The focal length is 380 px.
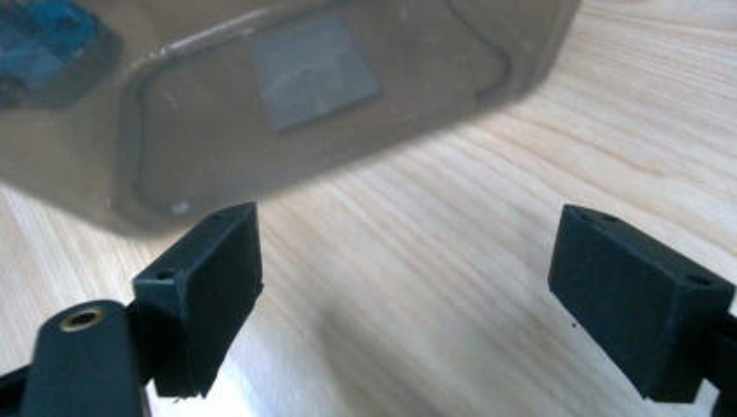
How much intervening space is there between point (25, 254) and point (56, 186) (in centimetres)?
3.4

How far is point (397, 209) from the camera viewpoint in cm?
13.6

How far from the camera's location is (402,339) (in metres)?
0.112

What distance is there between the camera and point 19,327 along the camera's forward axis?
13.4 centimetres

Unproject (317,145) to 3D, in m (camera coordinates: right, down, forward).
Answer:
(-0.021, -0.026, 0.158)

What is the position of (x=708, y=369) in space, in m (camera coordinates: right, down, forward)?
(0.054, 0.026, 0.060)

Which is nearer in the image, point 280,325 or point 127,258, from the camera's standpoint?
point 280,325

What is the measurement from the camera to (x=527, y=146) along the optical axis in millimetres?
141

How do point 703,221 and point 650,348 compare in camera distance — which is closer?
point 650,348

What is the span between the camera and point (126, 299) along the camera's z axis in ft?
0.434

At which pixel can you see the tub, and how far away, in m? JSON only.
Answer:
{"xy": [305, 79], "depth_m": 0.182}

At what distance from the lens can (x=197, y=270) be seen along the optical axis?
6.3 centimetres

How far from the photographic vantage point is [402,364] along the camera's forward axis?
0.108m

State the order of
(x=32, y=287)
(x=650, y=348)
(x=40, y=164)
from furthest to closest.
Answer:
(x=40, y=164) → (x=32, y=287) → (x=650, y=348)

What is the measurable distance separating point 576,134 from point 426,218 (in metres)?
0.066

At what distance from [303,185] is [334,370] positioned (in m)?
0.070

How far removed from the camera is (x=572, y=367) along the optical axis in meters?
0.101

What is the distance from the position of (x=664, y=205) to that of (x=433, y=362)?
9.0 cm
